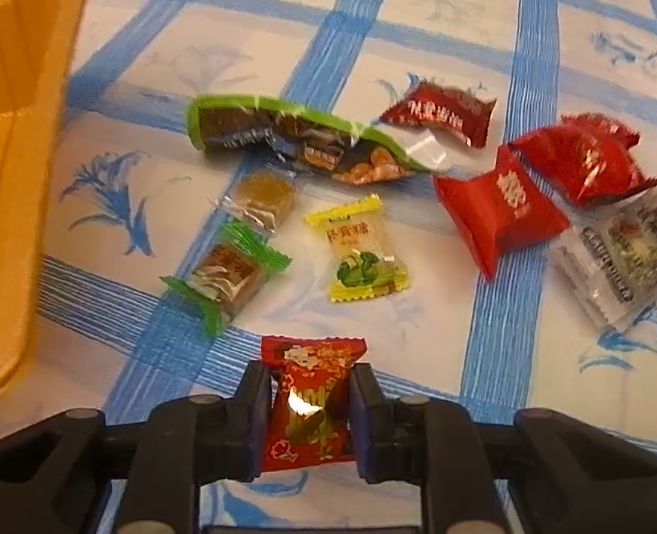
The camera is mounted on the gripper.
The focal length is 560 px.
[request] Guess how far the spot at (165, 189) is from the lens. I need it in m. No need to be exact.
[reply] roughly 0.24 metres
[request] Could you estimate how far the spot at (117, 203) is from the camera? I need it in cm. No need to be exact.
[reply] roughly 24 centimetres
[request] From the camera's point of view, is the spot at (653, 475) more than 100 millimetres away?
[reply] no
